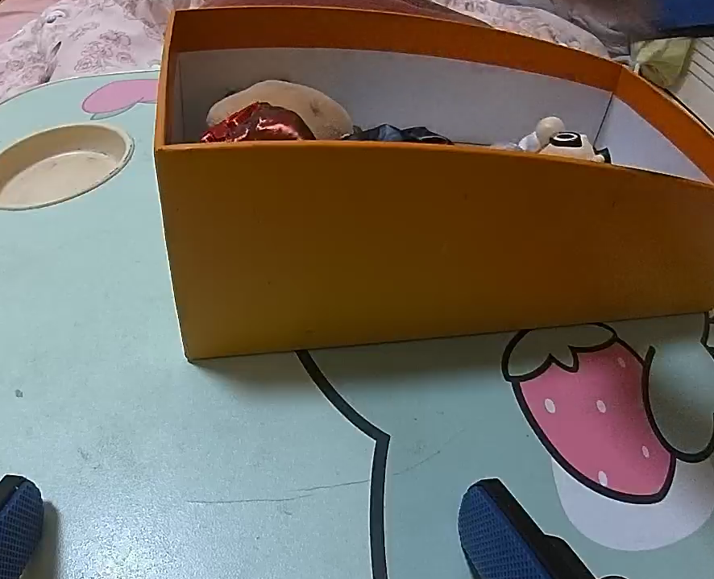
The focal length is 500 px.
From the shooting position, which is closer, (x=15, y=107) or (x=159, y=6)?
(x=15, y=107)

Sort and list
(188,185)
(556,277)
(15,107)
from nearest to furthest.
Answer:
(188,185) → (556,277) → (15,107)

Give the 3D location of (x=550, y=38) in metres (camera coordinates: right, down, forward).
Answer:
(0.391, -0.477, 0.813)

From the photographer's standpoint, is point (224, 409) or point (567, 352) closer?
point (224, 409)

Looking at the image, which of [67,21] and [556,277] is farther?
[67,21]

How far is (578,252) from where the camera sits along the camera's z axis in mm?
143

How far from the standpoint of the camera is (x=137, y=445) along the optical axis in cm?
11.1

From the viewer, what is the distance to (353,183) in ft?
0.35

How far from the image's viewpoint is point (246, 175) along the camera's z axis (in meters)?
0.10

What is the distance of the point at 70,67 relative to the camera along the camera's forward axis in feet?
1.49

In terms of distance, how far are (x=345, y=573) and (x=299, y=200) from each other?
0.08 m

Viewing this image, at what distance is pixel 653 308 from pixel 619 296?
0.03 m

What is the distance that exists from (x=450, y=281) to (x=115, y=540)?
0.11m

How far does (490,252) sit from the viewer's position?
13.3 cm

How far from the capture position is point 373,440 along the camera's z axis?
12.5cm

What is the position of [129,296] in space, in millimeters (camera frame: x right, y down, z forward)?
(-71, 1, 145)

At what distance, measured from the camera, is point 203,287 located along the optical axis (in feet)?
0.38

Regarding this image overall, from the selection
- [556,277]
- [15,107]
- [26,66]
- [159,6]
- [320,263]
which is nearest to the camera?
[320,263]

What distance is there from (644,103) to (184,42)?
0.755 ft

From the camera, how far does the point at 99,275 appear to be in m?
0.15

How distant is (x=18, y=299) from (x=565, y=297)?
7.15 inches

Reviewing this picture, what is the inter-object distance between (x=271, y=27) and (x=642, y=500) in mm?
217

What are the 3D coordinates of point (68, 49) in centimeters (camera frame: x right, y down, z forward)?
(-33.2, -31.1, 48.5)
